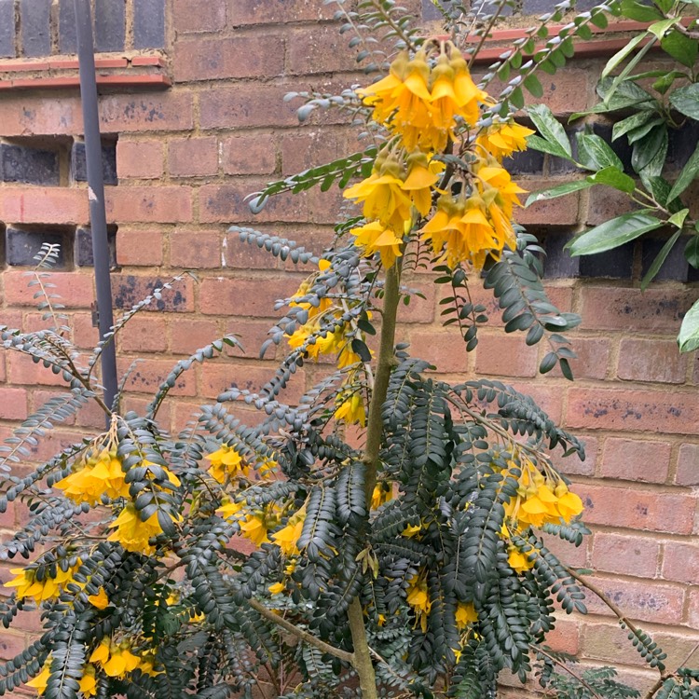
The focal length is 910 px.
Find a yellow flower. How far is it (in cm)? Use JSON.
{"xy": [135, 530], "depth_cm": 123.3}
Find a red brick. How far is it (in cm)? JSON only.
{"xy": [228, 58], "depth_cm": 176.5}
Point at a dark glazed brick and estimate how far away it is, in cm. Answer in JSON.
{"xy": [32, 246], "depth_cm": 193.3}
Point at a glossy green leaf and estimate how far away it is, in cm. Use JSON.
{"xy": [614, 233], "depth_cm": 156.0}
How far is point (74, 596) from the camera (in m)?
1.296
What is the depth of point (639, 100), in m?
1.563
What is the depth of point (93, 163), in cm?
178.3
